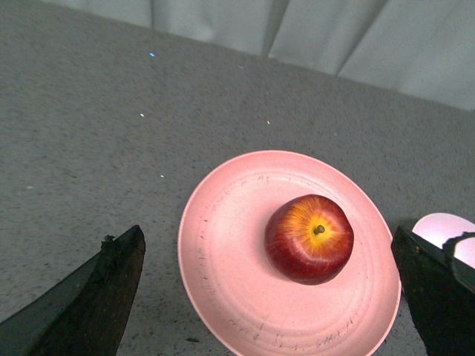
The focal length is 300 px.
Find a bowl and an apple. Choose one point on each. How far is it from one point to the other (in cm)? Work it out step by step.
Bowl: pixel (443, 226), depth ≈ 33.4 cm
Apple: pixel (309, 237), depth ≈ 24.7 cm
Offset across the image ≈ 17.4 cm
Depth offset = 33.4 − 24.7 = 8.7 cm
Straight-line distance = √(offset across the image² + depth offset²) = √(17.4² + 8.7²) = 19.5 cm
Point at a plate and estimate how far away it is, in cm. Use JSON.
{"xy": [223, 245], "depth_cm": 30.1}
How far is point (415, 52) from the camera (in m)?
0.47
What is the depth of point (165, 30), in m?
0.50
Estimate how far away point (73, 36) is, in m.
0.45
